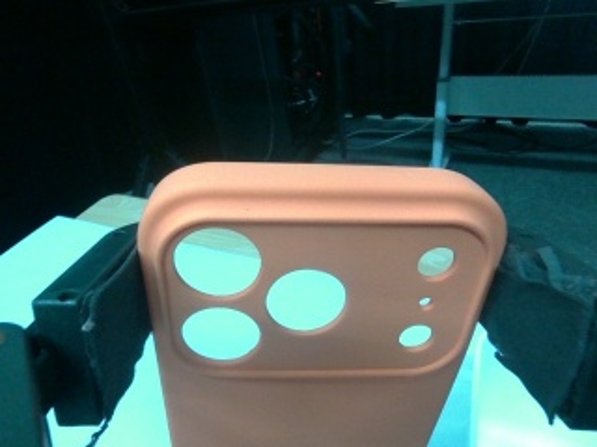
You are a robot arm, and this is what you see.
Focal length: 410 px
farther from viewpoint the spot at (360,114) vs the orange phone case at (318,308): the spot at (360,114)
